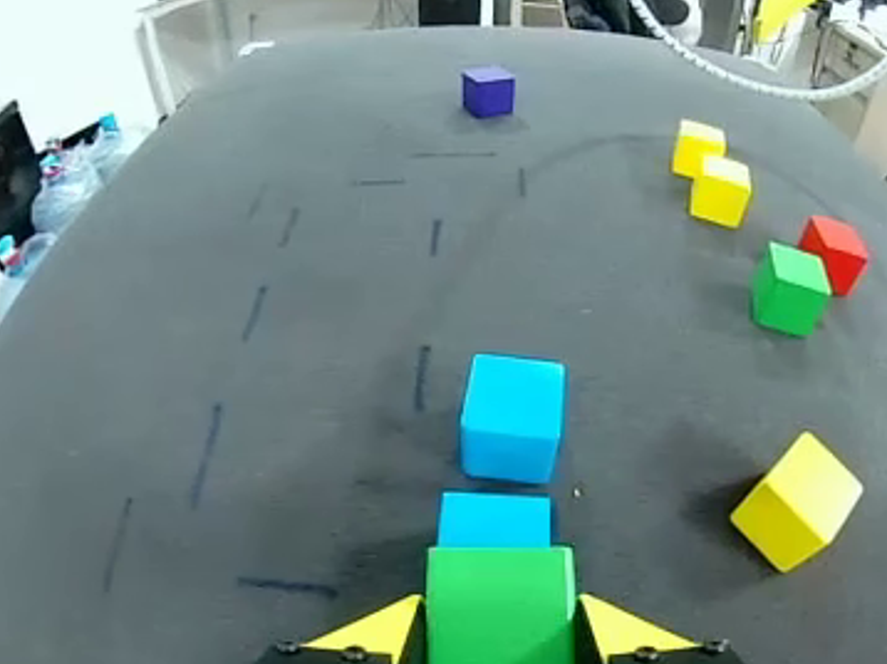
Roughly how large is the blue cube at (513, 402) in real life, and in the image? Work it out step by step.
Physical span ≈ 4.0 cm
Opposite edges: (506, 478), (518, 357)
Apparent span = √((518 - 506)² + (478 - 357)²) = 122 px
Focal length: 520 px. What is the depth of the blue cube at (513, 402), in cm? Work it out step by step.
Depth = focal length × physical span / apparent span = 520 × 4.0 / 122 = 17.0 cm
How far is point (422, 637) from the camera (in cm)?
10.0
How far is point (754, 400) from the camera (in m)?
0.203
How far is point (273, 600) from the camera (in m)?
0.152
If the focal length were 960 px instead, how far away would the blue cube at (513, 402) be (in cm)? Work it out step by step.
Depth = focal length × physical span / apparent span = 960 × 4.0 / 122 = 31.5 cm
